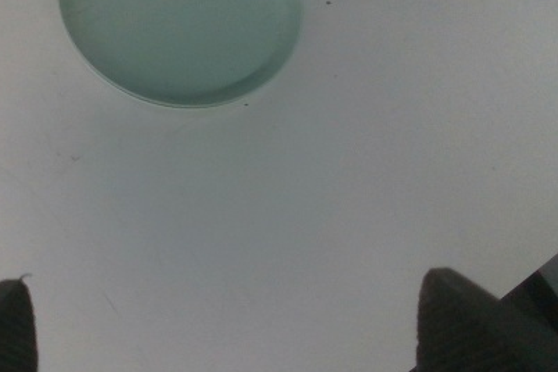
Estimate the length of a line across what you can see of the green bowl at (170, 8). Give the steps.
True size ≈ 18.4 cm
Endpoints: (60, 8), (300, 8)
Apparent size = 300 - 60 = 240 px
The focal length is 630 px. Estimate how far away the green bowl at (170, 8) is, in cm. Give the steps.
Depth = focal length · true size / apparent size = 630 · 18.4 / 240 = 48.3 cm
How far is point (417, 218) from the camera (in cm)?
45.1
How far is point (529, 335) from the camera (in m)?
0.09
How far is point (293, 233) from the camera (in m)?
0.43
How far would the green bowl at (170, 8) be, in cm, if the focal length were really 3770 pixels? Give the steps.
Depth = focal length · true size / apparent size = 3770 · 18.4 / 240 = 289.0 cm
